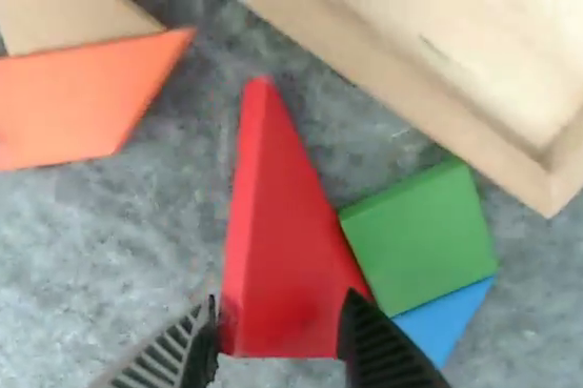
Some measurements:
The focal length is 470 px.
Question: Which direction, right or left, would a robot push the green square to get it to the red triangle at (277, 264)?
Answer: left

Question: If the orange parallelogram stays put, which way does the blue triangle at (445, 321) go to reach it, right or left?
Answer: left

Question: Picture-wise, does getting the orange parallelogram to the green square require moving it down or up?
Answer: down

Question: What horizontal direction, left or right, takes the red triangle at (277, 264) to the tray at (477, 117) in this picture?
Answer: right

Question: Assuming the tray at (477, 117) stays put, should the blue triangle at (445, 321) be carried down or up in the picture to reach it?
Answer: up

